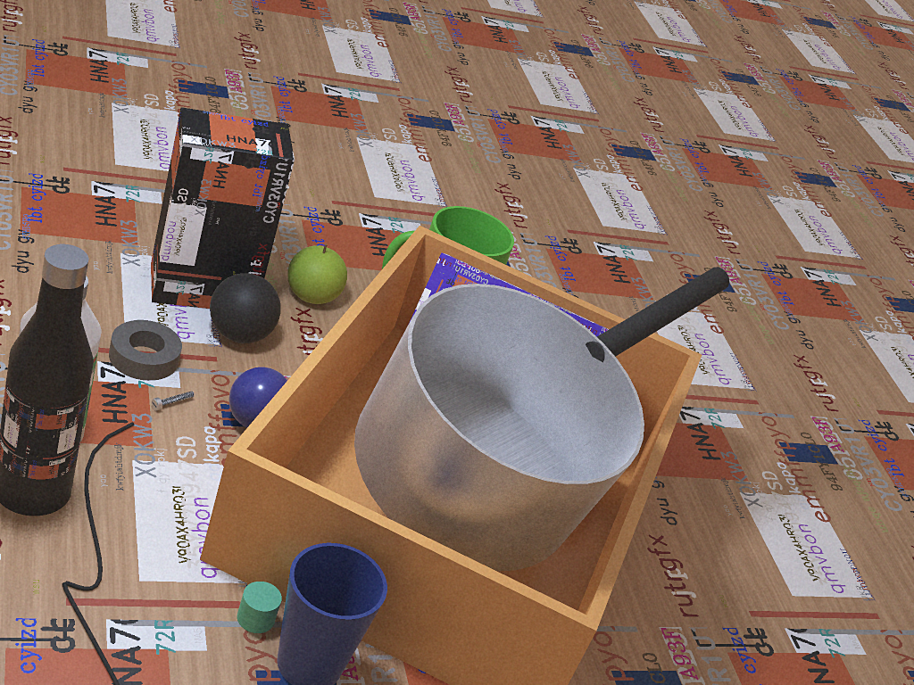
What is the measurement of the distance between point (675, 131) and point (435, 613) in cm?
111.7

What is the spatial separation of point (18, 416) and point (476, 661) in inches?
15.27

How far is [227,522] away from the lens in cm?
105.3

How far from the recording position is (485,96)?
6.156 feet

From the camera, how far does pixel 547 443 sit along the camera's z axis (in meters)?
1.171

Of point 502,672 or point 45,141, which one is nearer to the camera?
point 502,672

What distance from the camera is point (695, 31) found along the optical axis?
7.537 ft

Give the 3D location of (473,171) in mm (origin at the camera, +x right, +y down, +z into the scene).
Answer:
(21, -213, 1703)

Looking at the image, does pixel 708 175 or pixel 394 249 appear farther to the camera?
pixel 708 175

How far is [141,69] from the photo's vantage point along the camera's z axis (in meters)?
1.665

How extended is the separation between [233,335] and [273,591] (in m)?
0.313

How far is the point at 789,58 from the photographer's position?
91.57 inches

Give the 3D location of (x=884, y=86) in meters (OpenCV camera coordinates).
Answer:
(0.733, -0.439, 2.350)

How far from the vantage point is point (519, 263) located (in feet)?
5.138

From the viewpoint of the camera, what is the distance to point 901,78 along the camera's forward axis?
2.406m

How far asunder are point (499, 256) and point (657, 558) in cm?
33.3

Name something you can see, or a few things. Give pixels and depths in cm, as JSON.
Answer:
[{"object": "cylinder", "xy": [259, 606], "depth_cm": 103.1}, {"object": "bottle", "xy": [46, 392], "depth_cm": 99.4}]

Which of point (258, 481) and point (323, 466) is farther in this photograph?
point (323, 466)
